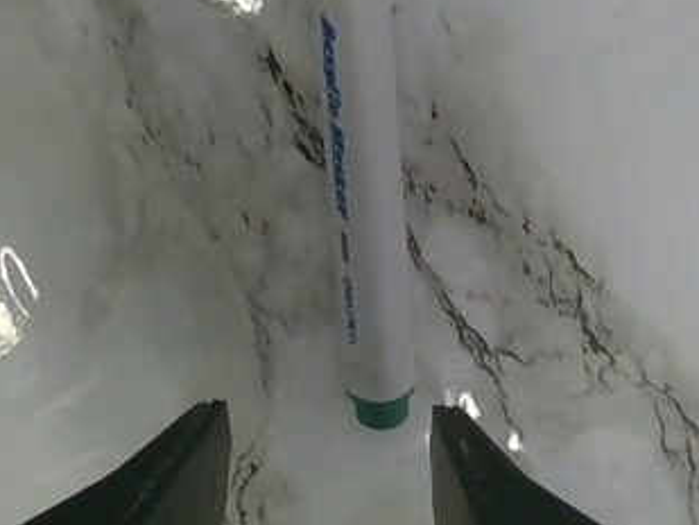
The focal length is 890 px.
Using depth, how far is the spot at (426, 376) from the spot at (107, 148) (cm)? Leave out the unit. 7.0
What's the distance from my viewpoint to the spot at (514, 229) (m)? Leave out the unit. 0.160
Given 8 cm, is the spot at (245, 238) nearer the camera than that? Nope
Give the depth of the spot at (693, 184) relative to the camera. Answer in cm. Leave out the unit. 16.0
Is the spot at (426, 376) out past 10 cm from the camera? Yep
